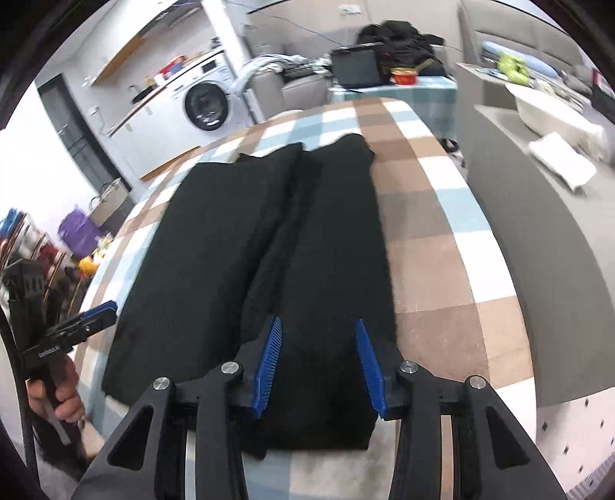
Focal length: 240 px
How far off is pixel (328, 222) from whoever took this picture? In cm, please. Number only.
21
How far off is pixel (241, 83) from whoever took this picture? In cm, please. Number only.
131
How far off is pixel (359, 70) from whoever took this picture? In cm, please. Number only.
78
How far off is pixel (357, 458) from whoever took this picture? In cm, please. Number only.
11
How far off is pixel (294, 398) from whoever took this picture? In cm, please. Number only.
14
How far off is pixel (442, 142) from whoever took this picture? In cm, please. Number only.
96
